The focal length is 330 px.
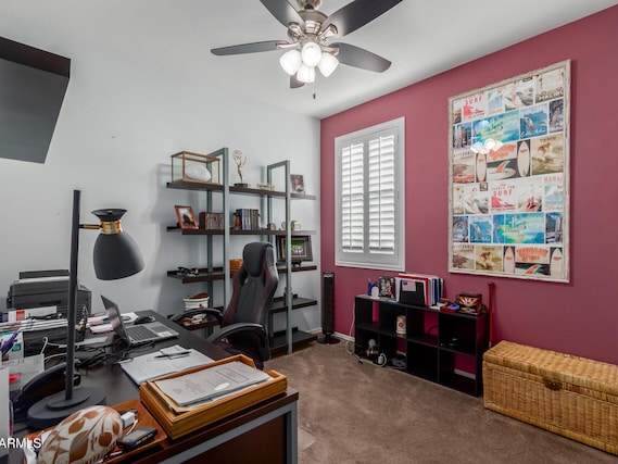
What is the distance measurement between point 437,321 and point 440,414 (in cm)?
95

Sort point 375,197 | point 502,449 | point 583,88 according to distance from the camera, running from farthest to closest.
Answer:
point 375,197 > point 583,88 > point 502,449

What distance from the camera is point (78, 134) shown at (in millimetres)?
2643

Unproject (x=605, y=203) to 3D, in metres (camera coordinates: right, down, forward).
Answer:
(2.05, -0.19, 2.28)

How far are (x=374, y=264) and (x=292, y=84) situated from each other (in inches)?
82.0

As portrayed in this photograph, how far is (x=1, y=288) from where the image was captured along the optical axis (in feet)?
7.65

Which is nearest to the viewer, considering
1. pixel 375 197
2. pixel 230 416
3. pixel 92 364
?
pixel 230 416

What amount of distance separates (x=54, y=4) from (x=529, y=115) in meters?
3.49

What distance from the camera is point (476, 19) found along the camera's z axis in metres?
2.36

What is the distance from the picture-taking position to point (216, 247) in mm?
3426

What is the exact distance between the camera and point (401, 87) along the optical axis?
3467 mm

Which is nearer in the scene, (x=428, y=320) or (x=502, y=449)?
(x=502, y=449)

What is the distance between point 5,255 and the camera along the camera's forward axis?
7.70ft

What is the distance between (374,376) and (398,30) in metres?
2.87

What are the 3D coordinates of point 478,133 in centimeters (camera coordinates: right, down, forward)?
(148, -86, 289)

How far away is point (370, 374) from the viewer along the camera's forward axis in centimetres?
307

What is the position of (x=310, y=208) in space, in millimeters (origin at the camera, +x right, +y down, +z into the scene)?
(15, -307, 4285)

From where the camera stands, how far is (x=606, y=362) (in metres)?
2.26

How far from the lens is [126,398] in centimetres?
105

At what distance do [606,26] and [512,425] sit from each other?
9.17 ft

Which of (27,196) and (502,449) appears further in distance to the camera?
(27,196)

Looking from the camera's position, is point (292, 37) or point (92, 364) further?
point (292, 37)

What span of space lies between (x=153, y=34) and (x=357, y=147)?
229 cm
